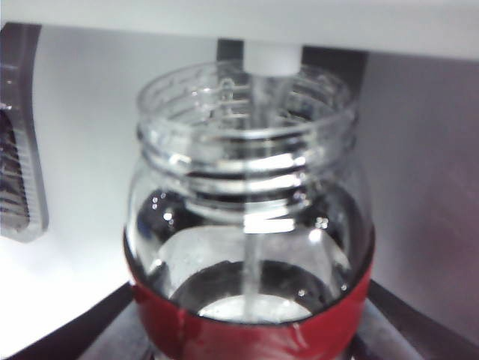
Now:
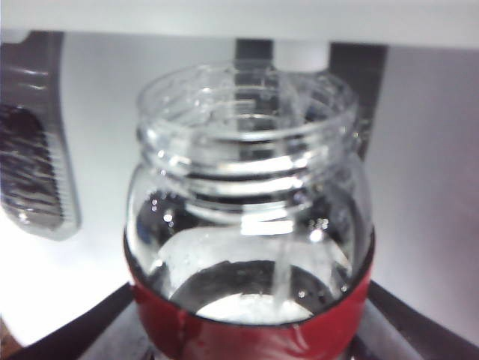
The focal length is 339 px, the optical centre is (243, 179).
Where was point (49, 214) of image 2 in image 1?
[15, 215]
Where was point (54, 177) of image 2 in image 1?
[21, 175]
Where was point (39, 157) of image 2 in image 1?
[7, 154]
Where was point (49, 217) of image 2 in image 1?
[15, 218]
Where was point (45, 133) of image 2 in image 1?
[13, 129]
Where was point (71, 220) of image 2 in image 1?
[37, 221]
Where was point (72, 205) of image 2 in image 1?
[39, 205]
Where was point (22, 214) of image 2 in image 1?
out of view
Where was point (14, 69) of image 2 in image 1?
out of view
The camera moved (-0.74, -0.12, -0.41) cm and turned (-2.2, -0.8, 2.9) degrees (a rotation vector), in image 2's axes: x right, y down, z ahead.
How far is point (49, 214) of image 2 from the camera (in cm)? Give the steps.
Match in image 1: (15, 215)
Lens distortion: small
Without the rotation = (15, 215) rotated by (2.2, 0.8, -2.9) degrees = (24, 213)
Shift in x = 24 - 49 = -25 px
Pixels from centre = 24 - 243 = -219 px
Depth = (focal length · move right - pixels from centre · move ahead) / shift = (339 · (-0.74) - (-219) · (-0.41)) / (-25) = (-250.86 - 89.79) / (-25) = -340.65 / (-25) = 13.6 cm
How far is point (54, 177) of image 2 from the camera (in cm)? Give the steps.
Match in image 1: (21, 175)
Lens distortion: small
Without the rotation = (21, 175) rotated by (2.2, 0.8, -2.9) degrees = (27, 173)
Shift in x = 27 - 54 = -27 px
Pixels from centre = 27 - 243 = -216 px
Depth = (focal length · move right - pixels from centre · move ahead) / shift = (339 · (-0.74) - (-216) · (-0.41)) / (-27) = (-250.86 - 88.56) / (-27) = -339.42 / (-27) = 12.6 cm
